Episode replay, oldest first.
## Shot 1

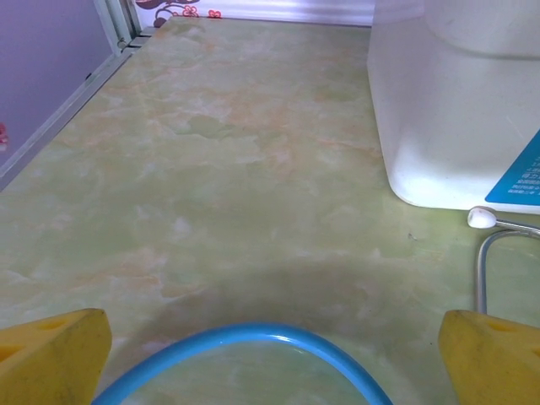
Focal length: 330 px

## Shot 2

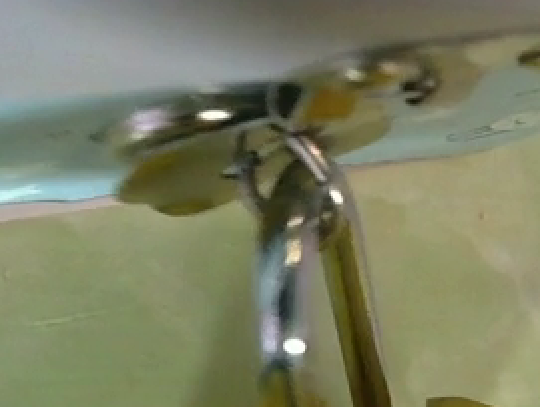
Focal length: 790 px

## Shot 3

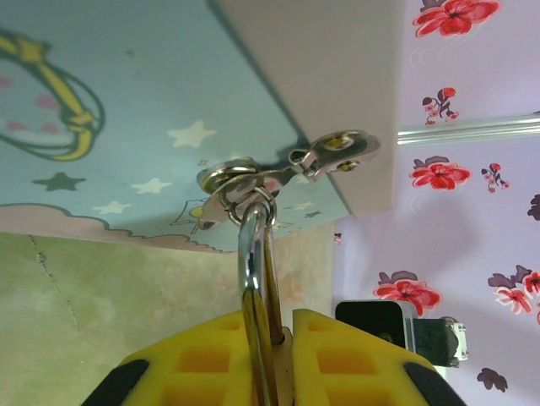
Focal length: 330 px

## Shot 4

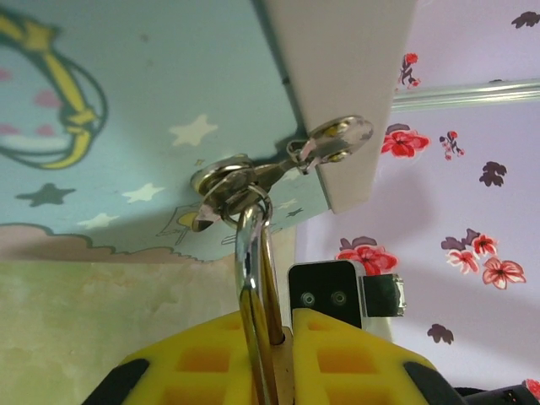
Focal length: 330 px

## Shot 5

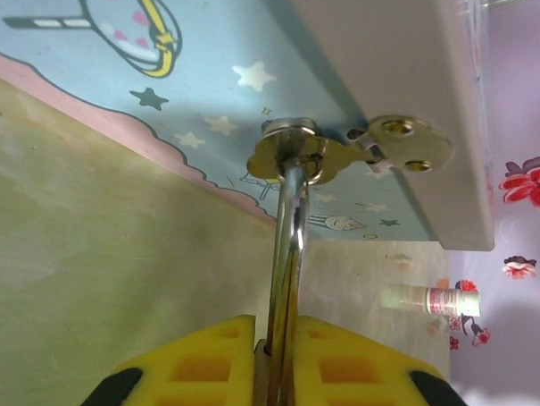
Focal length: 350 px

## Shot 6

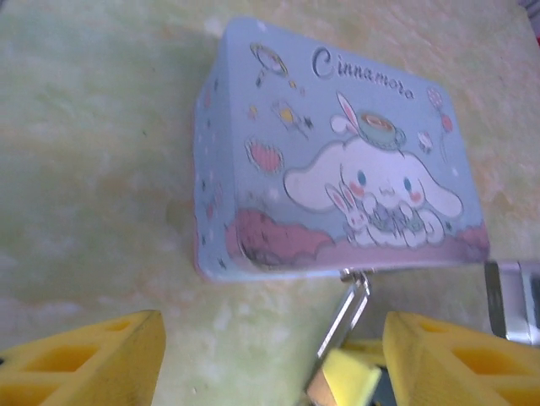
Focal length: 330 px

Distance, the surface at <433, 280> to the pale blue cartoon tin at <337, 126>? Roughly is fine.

19 centimeters

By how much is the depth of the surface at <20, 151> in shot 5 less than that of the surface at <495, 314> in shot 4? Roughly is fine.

51 centimeters

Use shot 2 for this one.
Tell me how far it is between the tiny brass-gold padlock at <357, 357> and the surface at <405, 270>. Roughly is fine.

5 centimeters

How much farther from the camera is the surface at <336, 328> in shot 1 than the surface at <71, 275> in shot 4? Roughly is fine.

3 centimeters

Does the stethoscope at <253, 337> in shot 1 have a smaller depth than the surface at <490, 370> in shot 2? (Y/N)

N

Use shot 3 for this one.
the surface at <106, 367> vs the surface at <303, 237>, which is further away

the surface at <303, 237>

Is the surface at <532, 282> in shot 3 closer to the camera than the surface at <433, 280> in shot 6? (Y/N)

N

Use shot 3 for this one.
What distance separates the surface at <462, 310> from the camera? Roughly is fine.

60 centimeters

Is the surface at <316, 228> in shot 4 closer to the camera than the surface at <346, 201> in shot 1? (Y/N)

N

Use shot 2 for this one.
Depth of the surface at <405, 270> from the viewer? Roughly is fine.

12 centimeters

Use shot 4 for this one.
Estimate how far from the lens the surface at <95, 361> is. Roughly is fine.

15 centimeters

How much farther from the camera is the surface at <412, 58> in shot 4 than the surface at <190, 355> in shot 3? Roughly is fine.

59 centimeters

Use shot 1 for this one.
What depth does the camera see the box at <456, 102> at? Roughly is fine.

14 centimeters

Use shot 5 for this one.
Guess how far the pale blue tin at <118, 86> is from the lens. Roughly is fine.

6 centimeters

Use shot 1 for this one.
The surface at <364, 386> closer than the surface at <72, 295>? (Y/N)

Y

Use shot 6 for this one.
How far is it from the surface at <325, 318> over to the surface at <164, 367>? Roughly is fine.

11 centimeters

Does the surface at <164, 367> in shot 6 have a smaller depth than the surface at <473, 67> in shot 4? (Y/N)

Y

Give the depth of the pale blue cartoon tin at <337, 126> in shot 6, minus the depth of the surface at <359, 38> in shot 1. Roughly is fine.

-20 centimeters

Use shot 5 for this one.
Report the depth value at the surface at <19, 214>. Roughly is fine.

7 centimeters

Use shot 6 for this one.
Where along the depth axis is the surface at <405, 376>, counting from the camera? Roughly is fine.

8 centimeters

